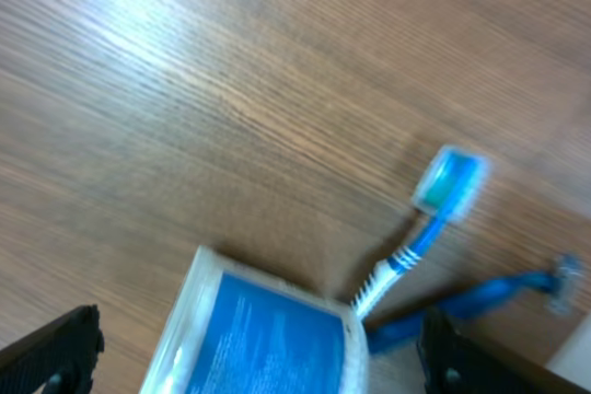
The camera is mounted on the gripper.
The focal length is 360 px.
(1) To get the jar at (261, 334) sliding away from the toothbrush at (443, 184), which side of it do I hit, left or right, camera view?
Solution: Right
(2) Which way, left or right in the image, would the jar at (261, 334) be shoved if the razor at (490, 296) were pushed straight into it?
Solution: Left
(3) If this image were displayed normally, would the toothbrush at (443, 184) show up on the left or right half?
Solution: Right
